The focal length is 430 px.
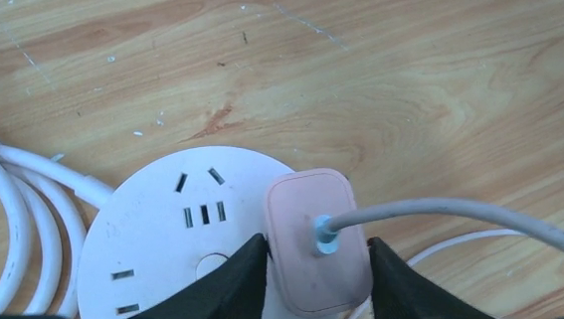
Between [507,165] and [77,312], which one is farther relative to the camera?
[507,165]

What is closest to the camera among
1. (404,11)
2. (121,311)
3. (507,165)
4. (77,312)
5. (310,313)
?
(310,313)

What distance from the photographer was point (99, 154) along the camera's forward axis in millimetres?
204

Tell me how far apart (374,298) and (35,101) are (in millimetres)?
179

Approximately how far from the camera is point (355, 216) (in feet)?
0.406

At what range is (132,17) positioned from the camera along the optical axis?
8.81 inches

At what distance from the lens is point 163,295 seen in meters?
0.159

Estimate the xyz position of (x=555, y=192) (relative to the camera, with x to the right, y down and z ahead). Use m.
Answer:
(0.137, 0.016, 0.201)

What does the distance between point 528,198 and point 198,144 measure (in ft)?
0.532

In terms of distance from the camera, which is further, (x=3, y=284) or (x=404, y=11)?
(x=404, y=11)

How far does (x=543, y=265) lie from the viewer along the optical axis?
0.626 ft

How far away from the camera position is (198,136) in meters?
0.207

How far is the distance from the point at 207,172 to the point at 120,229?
0.038m

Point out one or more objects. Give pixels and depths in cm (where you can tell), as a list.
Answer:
- pink plug [329, 278]: 12.7 cm
- round white socket [155, 239]: 16.5 cm
- wooden table [508, 60]: 22.1 cm
- thin cable [508, 221]

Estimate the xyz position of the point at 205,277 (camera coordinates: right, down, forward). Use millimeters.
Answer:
(-19, 29, 106)

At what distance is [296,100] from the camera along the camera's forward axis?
0.698ft

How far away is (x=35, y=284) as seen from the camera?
18.7 centimetres
